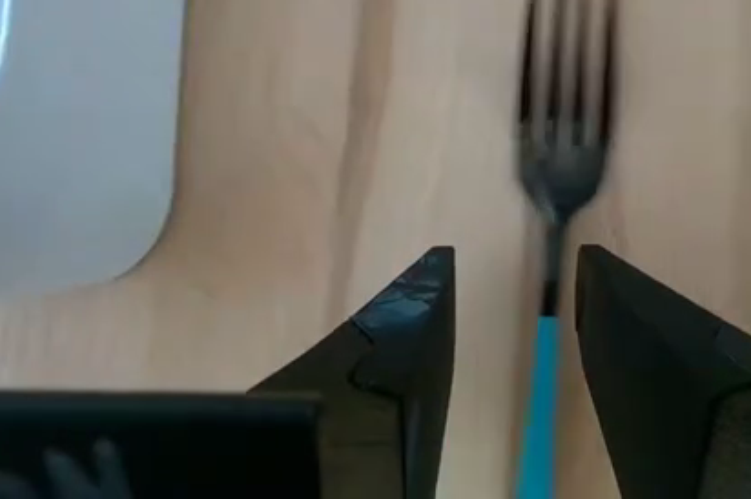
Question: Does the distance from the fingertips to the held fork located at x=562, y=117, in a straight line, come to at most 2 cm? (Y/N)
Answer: N

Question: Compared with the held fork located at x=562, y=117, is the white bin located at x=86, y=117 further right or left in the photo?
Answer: Left

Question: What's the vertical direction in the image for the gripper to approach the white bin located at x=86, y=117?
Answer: Up

